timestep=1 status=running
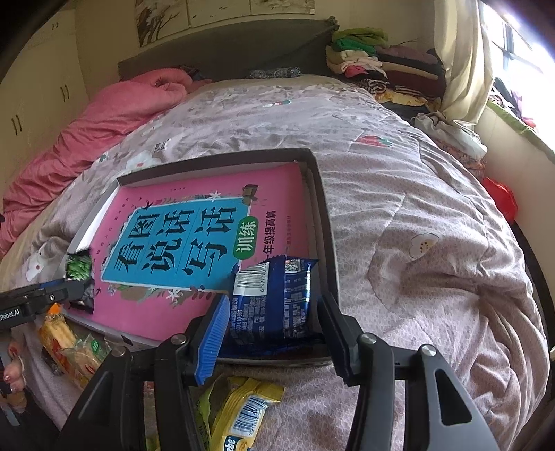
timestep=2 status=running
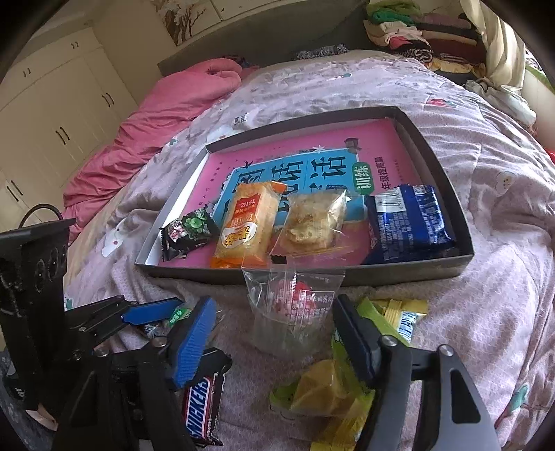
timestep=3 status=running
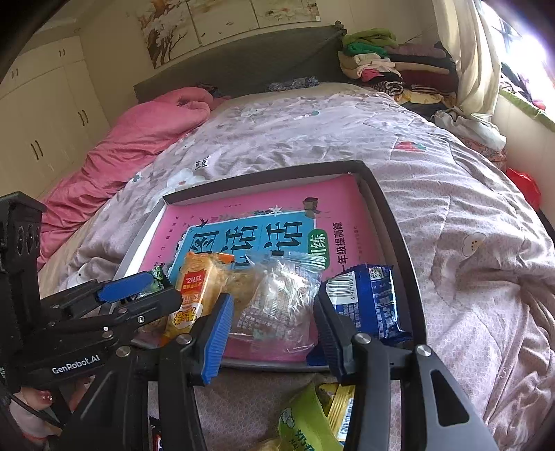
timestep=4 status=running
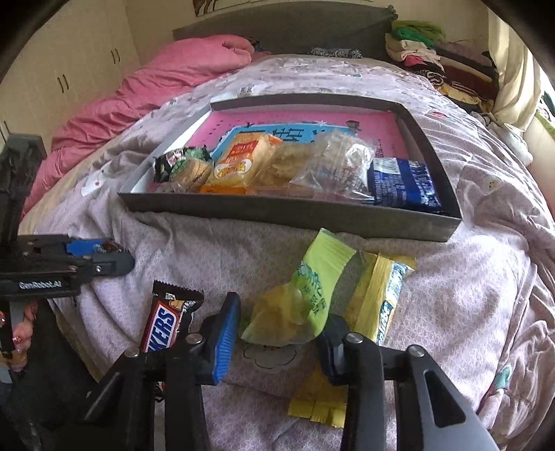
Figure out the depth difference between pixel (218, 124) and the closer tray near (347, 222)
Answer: 151 millimeters
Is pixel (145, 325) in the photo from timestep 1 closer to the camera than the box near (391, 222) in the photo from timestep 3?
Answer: Yes
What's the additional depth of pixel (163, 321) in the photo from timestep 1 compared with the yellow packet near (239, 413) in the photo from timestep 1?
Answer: 54 millimeters
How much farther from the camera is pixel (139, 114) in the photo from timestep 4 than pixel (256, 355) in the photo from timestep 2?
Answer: 372 millimeters
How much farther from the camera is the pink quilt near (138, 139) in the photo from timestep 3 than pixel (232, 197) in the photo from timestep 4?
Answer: 428 millimeters
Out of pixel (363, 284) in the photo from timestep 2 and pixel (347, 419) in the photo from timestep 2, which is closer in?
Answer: Pixel (347, 419) in the photo from timestep 2
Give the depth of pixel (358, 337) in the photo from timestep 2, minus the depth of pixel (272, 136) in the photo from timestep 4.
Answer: -122 millimeters
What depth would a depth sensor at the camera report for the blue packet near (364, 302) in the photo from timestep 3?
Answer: 127 millimeters
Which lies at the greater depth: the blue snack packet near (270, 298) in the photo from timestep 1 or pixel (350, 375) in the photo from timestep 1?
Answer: The blue snack packet near (270, 298) in the photo from timestep 1
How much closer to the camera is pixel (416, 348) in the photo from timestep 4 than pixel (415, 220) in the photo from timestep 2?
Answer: 52 millimeters
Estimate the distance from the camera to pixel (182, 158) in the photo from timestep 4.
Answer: 179 millimeters
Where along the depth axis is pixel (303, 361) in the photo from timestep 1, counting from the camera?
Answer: 102 millimeters
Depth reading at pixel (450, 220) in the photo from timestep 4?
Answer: 101 millimeters
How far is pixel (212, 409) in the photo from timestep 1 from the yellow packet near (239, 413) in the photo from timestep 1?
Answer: 20 millimeters
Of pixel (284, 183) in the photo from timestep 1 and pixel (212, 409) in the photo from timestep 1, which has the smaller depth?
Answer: Pixel (212, 409) in the photo from timestep 1
